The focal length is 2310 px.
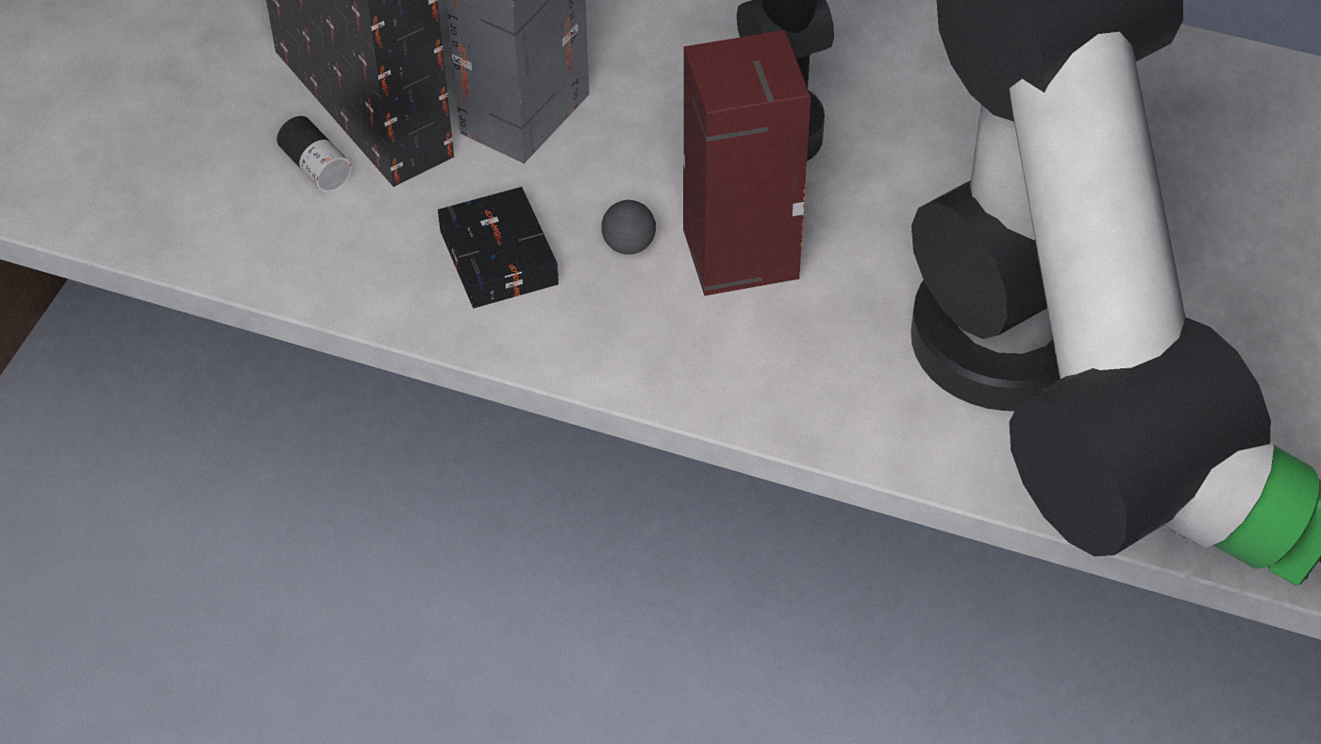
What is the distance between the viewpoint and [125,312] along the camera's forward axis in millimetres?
2699

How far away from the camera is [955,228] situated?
162.5 centimetres

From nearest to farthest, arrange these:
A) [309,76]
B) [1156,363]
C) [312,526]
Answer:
[1156,363]
[309,76]
[312,526]

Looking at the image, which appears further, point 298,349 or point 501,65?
point 298,349

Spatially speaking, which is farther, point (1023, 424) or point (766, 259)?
point (766, 259)

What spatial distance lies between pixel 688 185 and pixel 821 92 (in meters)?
0.218

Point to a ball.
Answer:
(628, 227)

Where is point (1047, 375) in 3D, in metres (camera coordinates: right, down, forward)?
(0.284, 0.002, 1.695)

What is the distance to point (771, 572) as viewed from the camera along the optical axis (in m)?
2.464

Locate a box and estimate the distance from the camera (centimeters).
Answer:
(497, 247), 178.9 centimeters

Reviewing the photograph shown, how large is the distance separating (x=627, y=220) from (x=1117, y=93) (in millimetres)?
465

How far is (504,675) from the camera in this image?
2.385 m

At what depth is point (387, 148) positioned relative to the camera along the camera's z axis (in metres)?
1.834

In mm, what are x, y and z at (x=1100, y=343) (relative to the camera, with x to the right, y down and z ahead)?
(268, -18, 1406)

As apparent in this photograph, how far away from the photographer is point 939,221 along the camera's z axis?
1.640m

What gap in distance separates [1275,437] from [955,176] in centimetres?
34.3

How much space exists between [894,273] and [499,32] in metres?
0.358

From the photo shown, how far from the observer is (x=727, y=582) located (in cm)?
245.7

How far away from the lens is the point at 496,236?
1.796 metres
